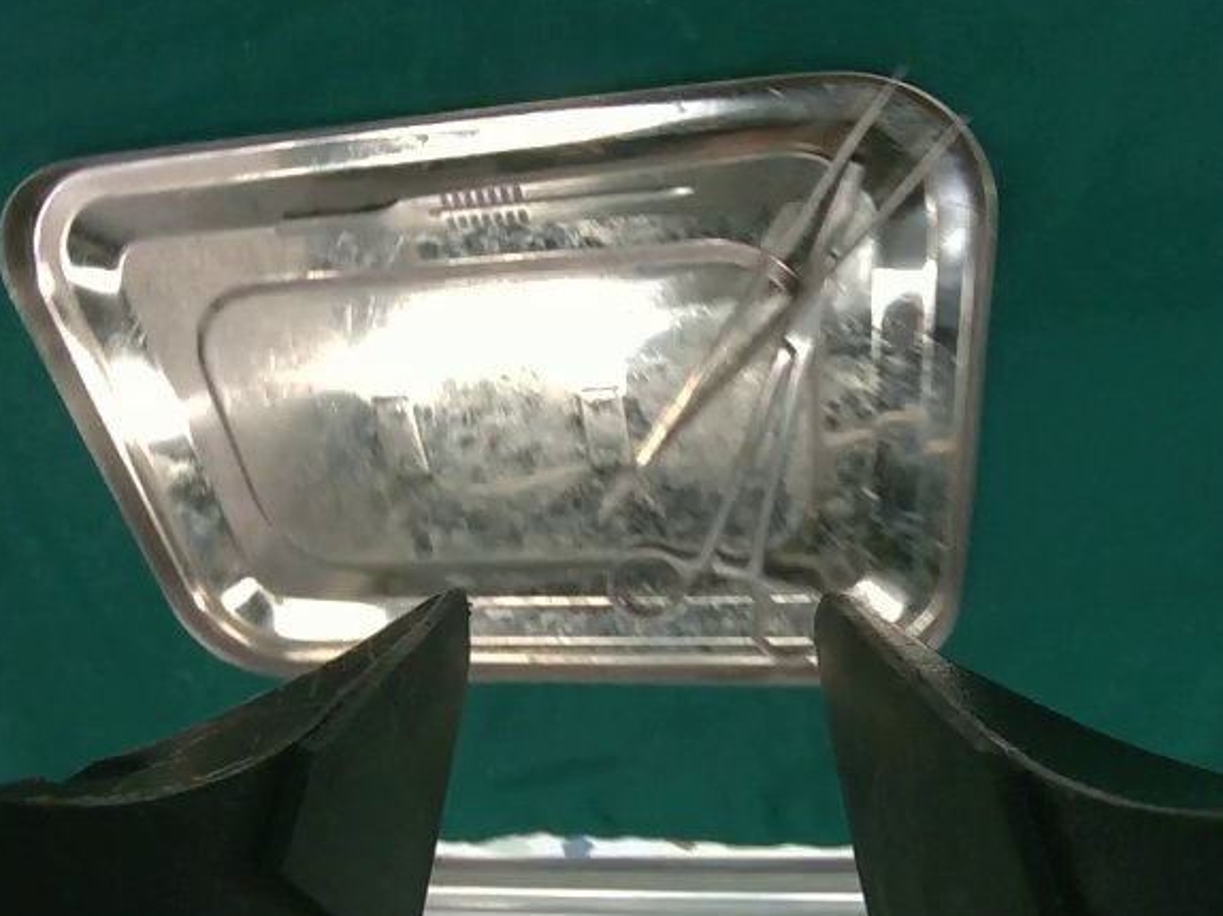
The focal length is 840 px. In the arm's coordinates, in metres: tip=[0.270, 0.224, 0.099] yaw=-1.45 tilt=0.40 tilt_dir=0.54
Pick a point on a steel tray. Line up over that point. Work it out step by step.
Steel tray: pixel (361, 363)
Going straight down, the gripper lands at: (699, 426)
Error right in the picture ≈ -0.093 m
Error up in the picture ≈ 0.013 m
Picture right, in the arm's axes = (cos(yaw), sin(yaw)) = (cos(-1.45), sin(-1.45)) = (0.121, -0.993)
Picture up, in the arm's axes = (-sin(yaw), cos(yaw)) = (0.993, 0.121)
Move = error right · picture right + error up · picture up = -0.093 · (0.121, -0.993) + 0.013 · (0.993, 0.121) = (0.002, 0.094) m
Goal = tip + move = (0.270, 0.224) + (0.002, 0.094) = (0.272, 0.318) m
Length of the move = √(0.002² + 0.094²) = 0.094 m
Lined up before the move (within 0.02 m)? 0.094 ≥ 0.02, so no
